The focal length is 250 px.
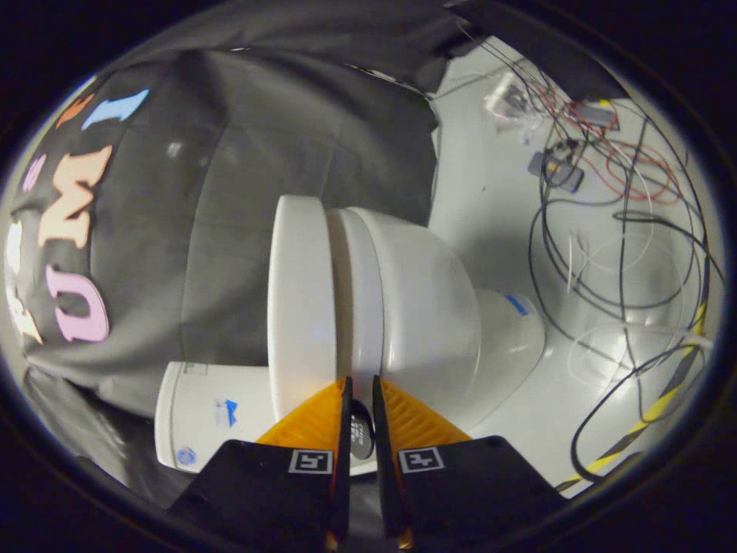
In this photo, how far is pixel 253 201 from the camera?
1.956 feet

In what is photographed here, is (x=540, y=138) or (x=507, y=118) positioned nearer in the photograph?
(x=540, y=138)

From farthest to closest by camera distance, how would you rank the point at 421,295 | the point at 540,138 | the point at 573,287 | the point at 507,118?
the point at 507,118, the point at 540,138, the point at 573,287, the point at 421,295

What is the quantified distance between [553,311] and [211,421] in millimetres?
641

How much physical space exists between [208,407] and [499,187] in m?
0.794

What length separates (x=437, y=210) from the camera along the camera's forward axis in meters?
0.687

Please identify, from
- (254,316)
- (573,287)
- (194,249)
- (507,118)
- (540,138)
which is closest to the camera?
(573,287)

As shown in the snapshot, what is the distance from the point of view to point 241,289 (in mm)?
627

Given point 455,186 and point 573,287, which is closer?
point 573,287

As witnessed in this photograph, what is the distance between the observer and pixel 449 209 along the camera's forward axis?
64.0 centimetres

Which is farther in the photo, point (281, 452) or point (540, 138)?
point (540, 138)

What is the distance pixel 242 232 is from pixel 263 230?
0.057 metres

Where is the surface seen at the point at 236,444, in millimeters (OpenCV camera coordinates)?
(-47, 67, 60)

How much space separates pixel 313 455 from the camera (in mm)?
62

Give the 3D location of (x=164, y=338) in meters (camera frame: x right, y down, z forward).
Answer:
(-0.605, 0.202, 0.544)

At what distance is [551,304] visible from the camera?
0.351 metres

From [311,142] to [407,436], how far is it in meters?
0.762

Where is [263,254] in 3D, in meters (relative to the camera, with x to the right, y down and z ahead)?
(-0.281, -0.070, 0.635)

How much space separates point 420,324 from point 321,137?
27.57 inches

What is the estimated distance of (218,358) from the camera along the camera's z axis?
623 millimetres

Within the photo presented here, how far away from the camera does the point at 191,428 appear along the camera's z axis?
10.97 inches

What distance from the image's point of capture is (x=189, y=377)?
38.8 centimetres

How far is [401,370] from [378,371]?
0.014m
